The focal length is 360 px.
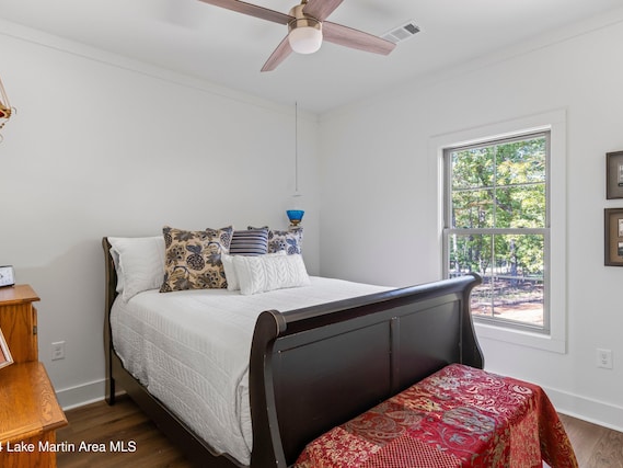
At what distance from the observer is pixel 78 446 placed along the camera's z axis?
2.14 m

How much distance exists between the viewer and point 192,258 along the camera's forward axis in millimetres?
2580

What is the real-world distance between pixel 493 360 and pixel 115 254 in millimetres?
2985

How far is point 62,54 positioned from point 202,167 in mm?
1244

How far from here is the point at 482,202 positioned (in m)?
3.04

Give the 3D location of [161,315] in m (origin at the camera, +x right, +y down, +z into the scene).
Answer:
(-0.85, 0.46, 2.06)

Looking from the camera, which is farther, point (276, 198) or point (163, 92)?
point (276, 198)

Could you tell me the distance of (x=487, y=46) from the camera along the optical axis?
2.69 m

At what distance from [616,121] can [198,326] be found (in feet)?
9.08

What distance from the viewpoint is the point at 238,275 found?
249 cm

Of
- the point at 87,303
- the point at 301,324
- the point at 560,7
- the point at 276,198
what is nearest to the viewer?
the point at 301,324

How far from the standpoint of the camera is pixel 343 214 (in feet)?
13.2

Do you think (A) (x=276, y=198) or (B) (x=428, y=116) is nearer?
(B) (x=428, y=116)

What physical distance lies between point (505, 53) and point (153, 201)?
117 inches

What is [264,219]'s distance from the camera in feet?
12.4

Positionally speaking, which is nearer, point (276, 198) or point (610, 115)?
point (610, 115)

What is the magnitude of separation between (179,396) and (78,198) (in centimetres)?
170

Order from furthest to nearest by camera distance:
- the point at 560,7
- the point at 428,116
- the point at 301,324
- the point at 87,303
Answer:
1. the point at 428,116
2. the point at 87,303
3. the point at 560,7
4. the point at 301,324

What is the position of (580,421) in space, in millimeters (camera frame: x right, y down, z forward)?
(1764, 1226, 2373)

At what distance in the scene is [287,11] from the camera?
2.23m

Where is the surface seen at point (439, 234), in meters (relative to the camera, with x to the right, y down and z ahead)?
(1.12, 0.00, 3.18)

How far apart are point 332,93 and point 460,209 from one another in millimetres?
1668

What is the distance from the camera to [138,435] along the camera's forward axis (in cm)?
223
